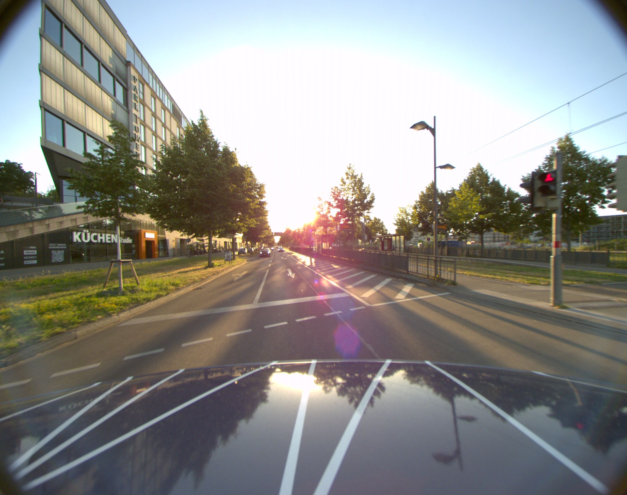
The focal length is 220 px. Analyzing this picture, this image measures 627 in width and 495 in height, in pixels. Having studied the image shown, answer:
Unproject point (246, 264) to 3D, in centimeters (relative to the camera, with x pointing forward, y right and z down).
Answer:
(2356, -734, 157)

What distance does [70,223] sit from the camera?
2005cm

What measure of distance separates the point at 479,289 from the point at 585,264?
1227 cm

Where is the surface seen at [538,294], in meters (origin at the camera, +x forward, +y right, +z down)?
(6.86, 6.98, 1.39)

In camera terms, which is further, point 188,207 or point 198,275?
point 188,207

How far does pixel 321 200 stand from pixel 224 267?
15.0 m

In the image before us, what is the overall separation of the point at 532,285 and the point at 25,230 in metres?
31.5

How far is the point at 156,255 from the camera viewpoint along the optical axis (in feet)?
108

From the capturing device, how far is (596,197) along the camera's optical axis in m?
21.0

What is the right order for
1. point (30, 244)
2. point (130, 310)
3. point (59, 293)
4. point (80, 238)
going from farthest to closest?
point (80, 238) → point (30, 244) → point (59, 293) → point (130, 310)

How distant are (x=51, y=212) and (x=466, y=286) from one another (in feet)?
108

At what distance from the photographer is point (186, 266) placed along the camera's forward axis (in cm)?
1980

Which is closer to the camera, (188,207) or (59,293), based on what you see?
(59,293)

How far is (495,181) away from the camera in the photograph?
100 ft

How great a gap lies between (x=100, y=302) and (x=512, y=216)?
37.2 meters

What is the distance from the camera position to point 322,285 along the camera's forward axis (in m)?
9.75

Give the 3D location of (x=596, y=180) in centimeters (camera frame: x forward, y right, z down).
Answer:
(2093, 2674, -663)

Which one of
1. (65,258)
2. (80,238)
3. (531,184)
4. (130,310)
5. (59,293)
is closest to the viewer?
(531,184)

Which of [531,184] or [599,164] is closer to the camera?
[531,184]

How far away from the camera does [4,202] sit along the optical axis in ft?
62.5

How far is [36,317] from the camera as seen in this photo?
16.7ft

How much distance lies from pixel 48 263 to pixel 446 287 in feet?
94.4

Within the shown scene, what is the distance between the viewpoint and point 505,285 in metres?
8.43
